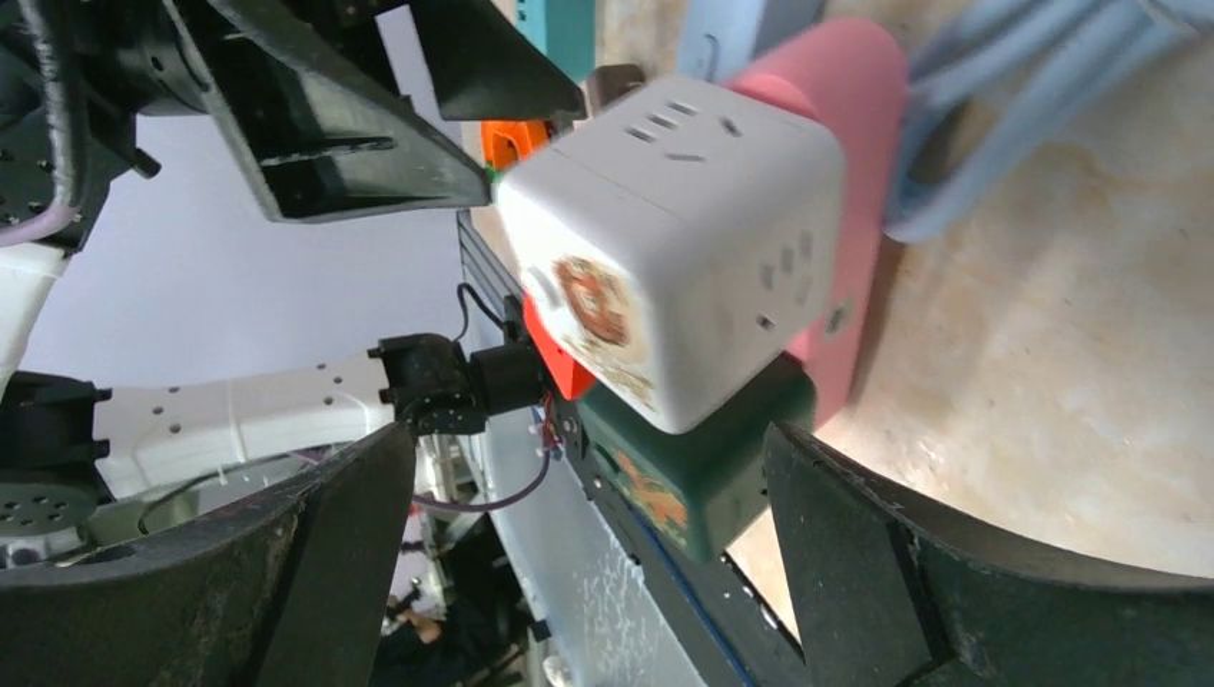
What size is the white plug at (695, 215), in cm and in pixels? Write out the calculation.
Real span ≈ 7.8 cm
Endpoints: (556, 341), (804, 117)
Apparent span = √((804 - 556)² + (341 - 117)²) = 334 px
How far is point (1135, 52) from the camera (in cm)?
11.4
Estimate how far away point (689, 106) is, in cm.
14.0
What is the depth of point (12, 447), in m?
0.384
